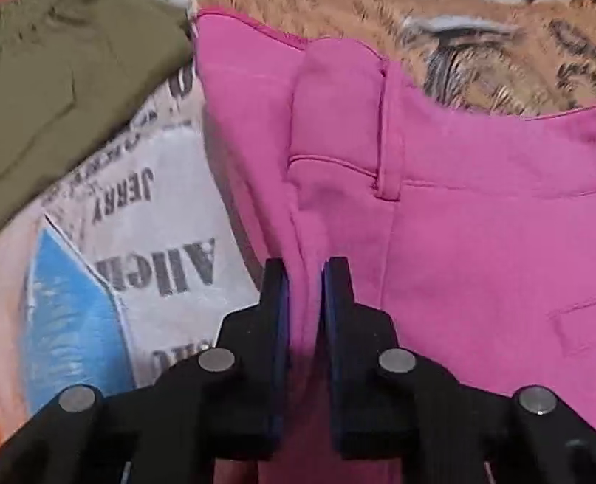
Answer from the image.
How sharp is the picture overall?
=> Somewhat soft and slightly blurry
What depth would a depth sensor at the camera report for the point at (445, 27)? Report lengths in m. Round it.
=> 0.23 meters
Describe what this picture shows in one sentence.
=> A black two-fingered gripper is at the side of a pink garment with a belt loop, which lies on a printed cloth with lettering near a piece of olive-green fabric.
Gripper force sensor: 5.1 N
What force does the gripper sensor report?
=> 5.1 N
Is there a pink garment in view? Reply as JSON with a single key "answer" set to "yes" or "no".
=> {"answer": "yes"}
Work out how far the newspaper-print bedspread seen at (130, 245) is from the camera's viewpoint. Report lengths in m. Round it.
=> 0.16 meters
